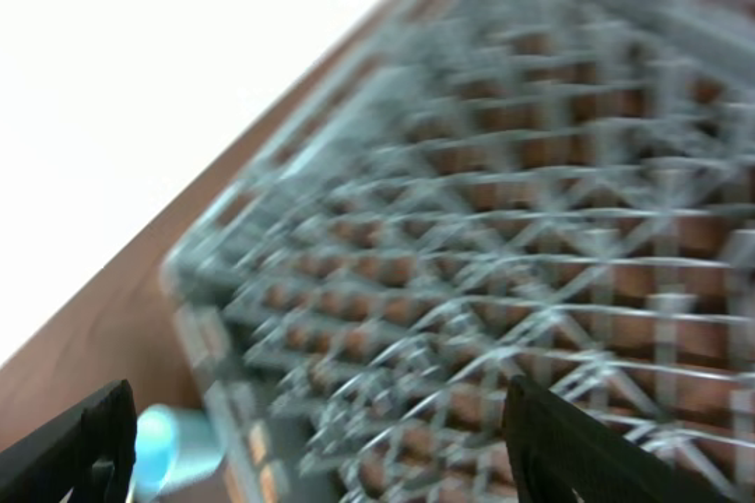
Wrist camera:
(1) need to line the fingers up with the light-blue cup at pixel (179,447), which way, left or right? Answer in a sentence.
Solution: Relative to the gripper, the light-blue cup at pixel (179,447) is on the left.
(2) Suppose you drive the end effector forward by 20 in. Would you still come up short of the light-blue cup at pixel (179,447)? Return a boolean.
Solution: False
